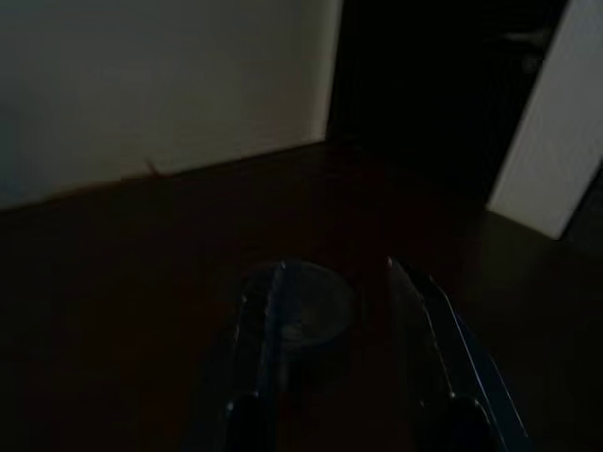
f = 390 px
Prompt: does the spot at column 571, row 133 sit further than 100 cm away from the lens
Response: No

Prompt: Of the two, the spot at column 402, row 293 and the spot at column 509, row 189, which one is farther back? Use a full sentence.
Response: When the spot at column 402, row 293 and the spot at column 509, row 189 are compared by camera distance, the farther is the spot at column 509, row 189.

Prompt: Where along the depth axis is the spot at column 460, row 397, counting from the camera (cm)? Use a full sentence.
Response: The estimated depth of the spot at column 460, row 397 from the camera is 6.5 cm.

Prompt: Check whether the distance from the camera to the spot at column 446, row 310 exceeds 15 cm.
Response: No

